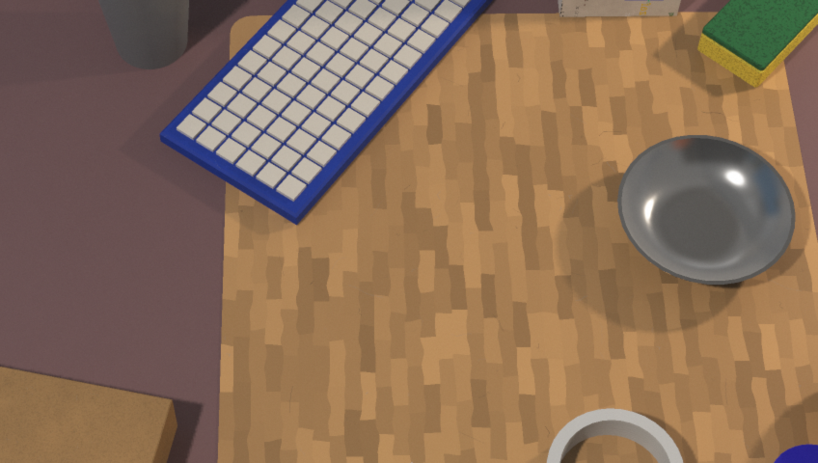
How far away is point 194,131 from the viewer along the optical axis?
1293 mm

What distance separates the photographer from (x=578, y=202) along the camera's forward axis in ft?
4.23

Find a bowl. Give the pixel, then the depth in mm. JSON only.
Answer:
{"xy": [706, 209], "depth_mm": 1283}

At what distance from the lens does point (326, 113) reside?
1305 mm

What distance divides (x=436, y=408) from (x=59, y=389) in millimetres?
260

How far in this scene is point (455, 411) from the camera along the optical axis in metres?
1.19

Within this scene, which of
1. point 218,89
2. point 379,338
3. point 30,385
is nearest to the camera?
point 30,385

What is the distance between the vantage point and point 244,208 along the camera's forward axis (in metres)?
1.28

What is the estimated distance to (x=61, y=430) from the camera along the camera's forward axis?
113.2cm

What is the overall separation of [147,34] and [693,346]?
18.60 inches

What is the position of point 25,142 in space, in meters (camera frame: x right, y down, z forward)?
(-0.294, -0.068, 1.305)

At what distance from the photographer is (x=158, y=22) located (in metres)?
1.29

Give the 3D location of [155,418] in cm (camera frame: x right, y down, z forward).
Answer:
(-16.9, 12.5, 113.9)

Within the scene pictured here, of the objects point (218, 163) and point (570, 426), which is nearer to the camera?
point (570, 426)

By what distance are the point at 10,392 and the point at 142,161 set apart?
0.23 metres

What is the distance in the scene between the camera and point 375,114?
131.0cm

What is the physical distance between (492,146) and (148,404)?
1.134 feet

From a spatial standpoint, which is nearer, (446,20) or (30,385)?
(30,385)
